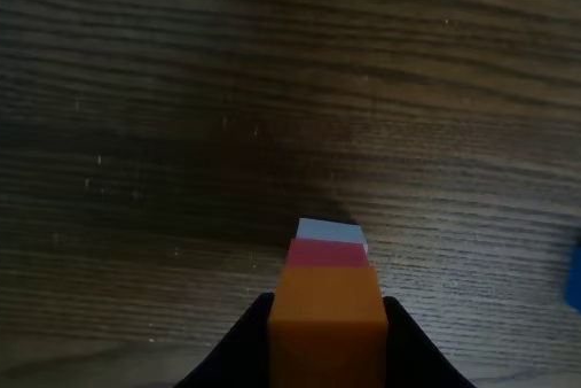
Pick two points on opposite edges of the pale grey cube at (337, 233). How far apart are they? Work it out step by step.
Actual size ≈ 2.6 cm
Edge pixels: (298, 226), (364, 238)
Size in pixels = sqrt((364 - 298)^2 + (238 - 226)^2) = 67 px
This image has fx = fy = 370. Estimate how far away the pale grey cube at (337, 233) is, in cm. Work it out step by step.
Distance = focal length * actual size / size in pixels = 370 * 2.6 / 67 = 14.4 cm
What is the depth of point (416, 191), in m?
0.156
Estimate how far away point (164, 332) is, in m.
0.162
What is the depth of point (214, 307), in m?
0.161
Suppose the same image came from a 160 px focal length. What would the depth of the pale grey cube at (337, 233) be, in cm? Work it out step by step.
Distance = focal length * actual size / size in pixels = 160 * 2.6 / 67 = 6.2 cm
